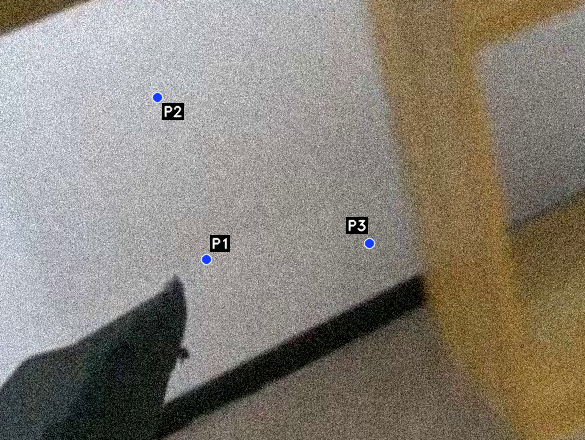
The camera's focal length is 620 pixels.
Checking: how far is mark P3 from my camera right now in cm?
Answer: 111.6 cm
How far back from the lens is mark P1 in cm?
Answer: 111.5 cm
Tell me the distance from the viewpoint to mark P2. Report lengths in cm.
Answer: 106.8 cm
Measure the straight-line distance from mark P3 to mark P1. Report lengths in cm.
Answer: 29.0 cm
